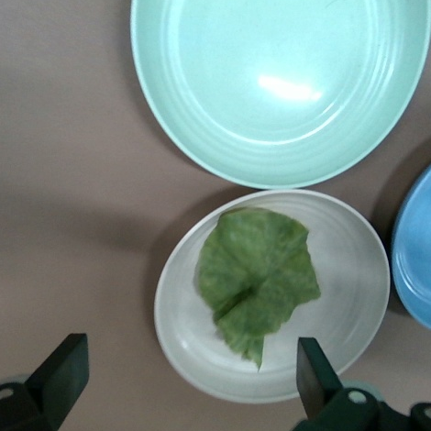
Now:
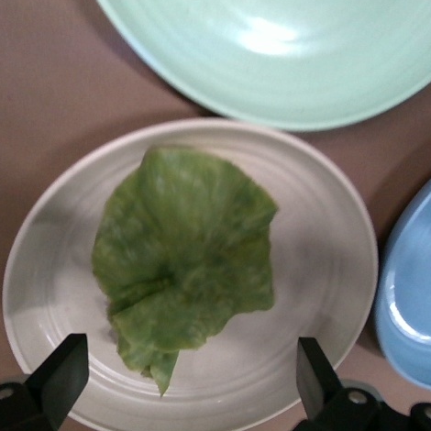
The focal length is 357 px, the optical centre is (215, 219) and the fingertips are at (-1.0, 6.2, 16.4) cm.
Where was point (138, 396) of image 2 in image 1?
[244, 372]
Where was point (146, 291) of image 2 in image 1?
[235, 301]
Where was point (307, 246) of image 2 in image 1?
[336, 251]
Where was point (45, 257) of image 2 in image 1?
[171, 292]
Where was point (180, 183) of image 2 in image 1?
[244, 232]
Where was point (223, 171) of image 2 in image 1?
[268, 218]
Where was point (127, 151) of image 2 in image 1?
[208, 221]
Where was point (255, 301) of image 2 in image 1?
[307, 294]
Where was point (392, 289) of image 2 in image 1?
[405, 266]
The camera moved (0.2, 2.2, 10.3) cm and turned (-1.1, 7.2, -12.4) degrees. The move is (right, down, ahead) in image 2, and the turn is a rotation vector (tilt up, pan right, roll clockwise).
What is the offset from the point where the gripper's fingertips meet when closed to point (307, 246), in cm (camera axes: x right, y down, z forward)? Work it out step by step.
Same point in image 1: (336, 251)
Lens distortion: small
Corrected for the turn = (336, 251) rotated by (1.1, -7.2, 12.4) degrees = (279, 263)
Parallax in x = 279 - 307 = -28 px
Pixels from centre = 279 - 215 = 64 px
Depth = (focal length * move right - pixels from centre * move ahead) / parallax = (357 * 0.2 - 64 * 10.3) / (-28) = (71.4 - 659.2) / (-28) = -587.8 / (-28) = 21.0 cm
Right of the camera = (x - centre x) * depth / focal length = (307 - 215) * 21.0 / 357 = 5.4 cm
Down from the camera = (y - centre y) * depth / focal length = (246 - 219) * 21.0 / 357 = 1.6 cm
Offset = (right, down, depth) - fingertips = (5.4, 1.6, 21.0) - (-1.0, 6.2, 16.4) = (6.4, -4.6, 4.6) cm
Is that point where the fingertips would close? no
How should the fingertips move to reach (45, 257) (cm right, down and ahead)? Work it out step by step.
Same point in image 1: (171, 292)
Lens distortion: small
Corrected for the turn = (171, 292) rotated by (1.1, -7.2, 12.4) degrees = (111, 270)
Parallax in x = 111 - 45 = 66 px
Pixels from centre = 111 - 215 = -104 px
Depth = (focal length * move right - pixels from centre * move ahead) / parallax = (357 * 0.2 - (-104) * 10.3) / 66 = (71.4 - (-1071.2)) / 66 = 1142.6 / 66 = 17.3 cm
Right of the camera = (x - centre x) * depth / focal length = (45 - 215) * 17.3 / 357 = -8.2 cm
Down from the camera = (y - centre y) * depth / focal length = (257 - 219) * 17.3 / 357 = 1.8 cm
Offset = (right, down, depth) - fingertips = (-8.2, 1.8, 17.3) - (-1.0, 6.2, 16.4) = (-7.2, -4.4, 0.9) cm
Is that point where the fingertips would close? no
